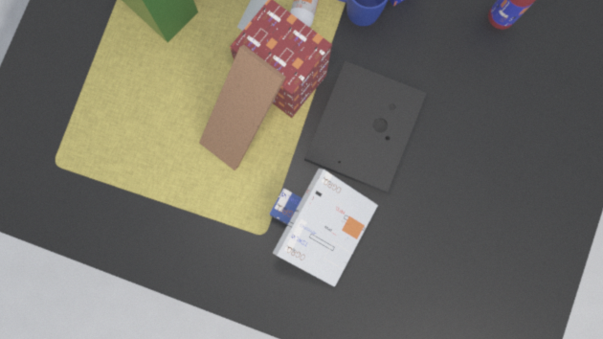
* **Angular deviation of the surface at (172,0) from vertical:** 0°
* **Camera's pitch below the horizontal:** 81°
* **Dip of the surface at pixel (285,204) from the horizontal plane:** 0°
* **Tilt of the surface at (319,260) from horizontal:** 29°
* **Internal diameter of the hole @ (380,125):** 3 centimetres
